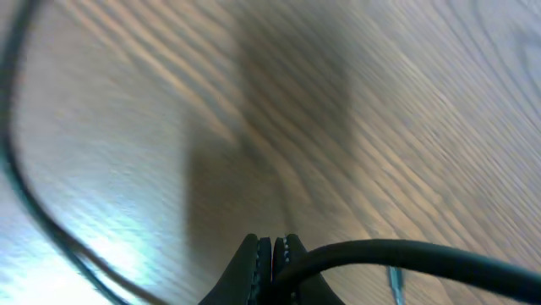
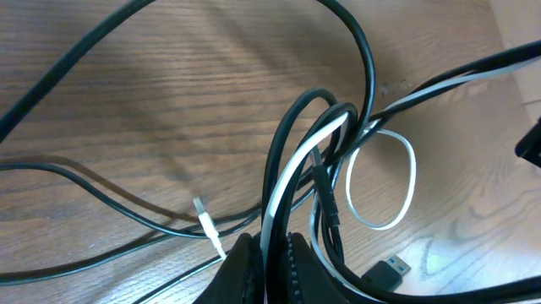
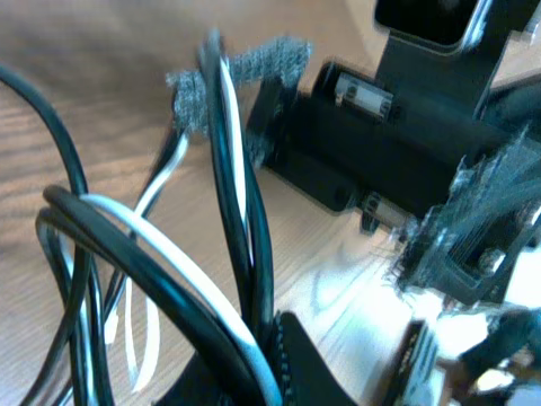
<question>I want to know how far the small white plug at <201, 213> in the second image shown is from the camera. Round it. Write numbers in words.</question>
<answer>Twenty-three centimetres.</answer>
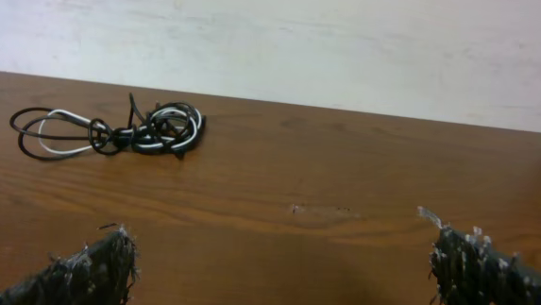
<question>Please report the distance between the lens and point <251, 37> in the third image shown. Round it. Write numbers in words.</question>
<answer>Fifty centimetres.</answer>
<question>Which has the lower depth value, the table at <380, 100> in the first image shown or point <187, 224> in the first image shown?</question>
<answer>Point <187, 224> in the first image shown.</answer>
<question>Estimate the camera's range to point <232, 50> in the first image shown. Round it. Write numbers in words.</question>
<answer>Seventeen centimetres.</answer>
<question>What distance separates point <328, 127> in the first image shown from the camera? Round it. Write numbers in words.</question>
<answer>Nineteen centimetres.</answer>
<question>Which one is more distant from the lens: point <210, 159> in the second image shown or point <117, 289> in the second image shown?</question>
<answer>Point <210, 159> in the second image shown.</answer>
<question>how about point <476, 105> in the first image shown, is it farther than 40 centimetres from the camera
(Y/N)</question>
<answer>N.</answer>
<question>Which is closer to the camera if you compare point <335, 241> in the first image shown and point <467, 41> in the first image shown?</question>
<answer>Point <335, 241> in the first image shown.</answer>
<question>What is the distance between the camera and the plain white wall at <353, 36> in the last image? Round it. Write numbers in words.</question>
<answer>Fifty-four centimetres.</answer>
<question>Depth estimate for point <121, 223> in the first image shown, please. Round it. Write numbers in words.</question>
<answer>Fifteen centimetres.</answer>
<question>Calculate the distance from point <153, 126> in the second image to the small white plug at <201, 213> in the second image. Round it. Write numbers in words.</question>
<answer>Eight centimetres.</answer>
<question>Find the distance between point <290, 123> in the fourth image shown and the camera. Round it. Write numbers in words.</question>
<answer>Fifty-five centimetres.</answer>
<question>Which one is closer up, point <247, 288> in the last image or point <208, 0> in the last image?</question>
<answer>Point <247, 288> in the last image.</answer>
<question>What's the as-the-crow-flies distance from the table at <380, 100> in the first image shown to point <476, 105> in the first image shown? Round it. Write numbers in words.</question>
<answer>Ten centimetres.</answer>
